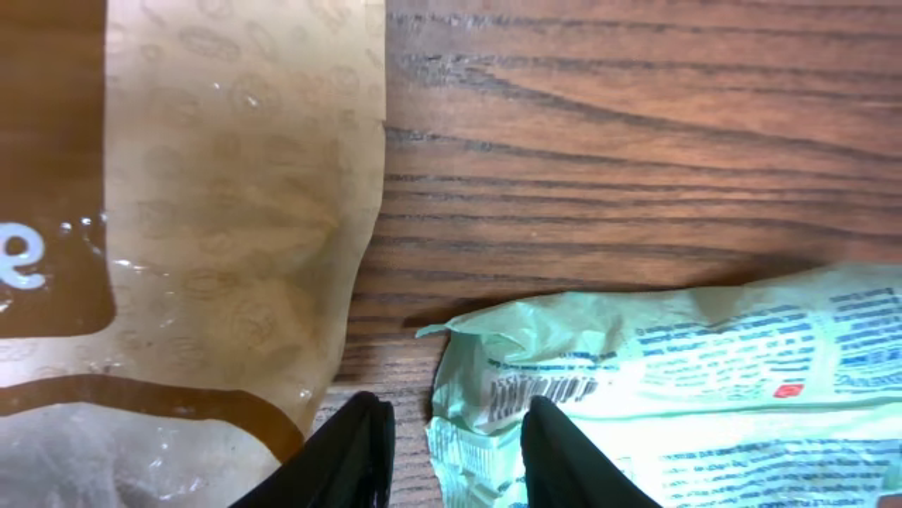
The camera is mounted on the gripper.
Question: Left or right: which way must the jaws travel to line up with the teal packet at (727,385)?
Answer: Pretty sure it's right.

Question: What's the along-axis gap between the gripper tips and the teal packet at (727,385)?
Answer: Roughly 10 mm ahead of the tips.

